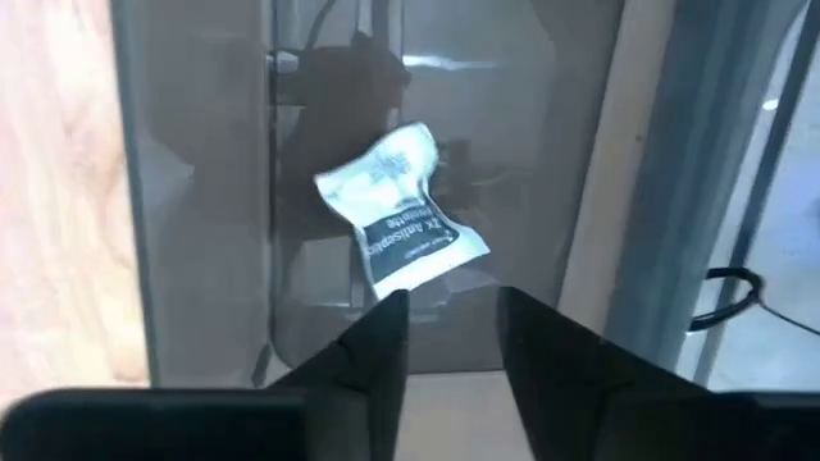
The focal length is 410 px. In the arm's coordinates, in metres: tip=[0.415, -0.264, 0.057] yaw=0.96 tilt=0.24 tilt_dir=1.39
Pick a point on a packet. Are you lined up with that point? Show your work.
Packet: pixel (400, 229)
Where the gripper would land: (420, 262)
Error right in the picture: about -0.007 m
Error up in the picture: about 0.012 m
Picture right, in the arm's axes = (cos(yaw), sin(yaw)) = (cos(0.96), sin(0.96)) = (0.574, 0.819)
Picture up, in the arm's axes = (-sin(yaw), cos(yaw)) = (-0.819, 0.574)
Move = error right * picture right + error up * picture up = -0.007 * (0.574, 0.819) + 0.012 * (-0.819, 0.574) = (-0.014, 0.001) m
New position = tip + move = (0.415, -0.264) + (-0.014, 0.001) = (0.401, -0.263) m
Length of the move = sqrt((-0.014)^2 + 0.001^2) = 0.014 m
Lined up (within 0.02 m)? 0.014 < 0.02, so yes
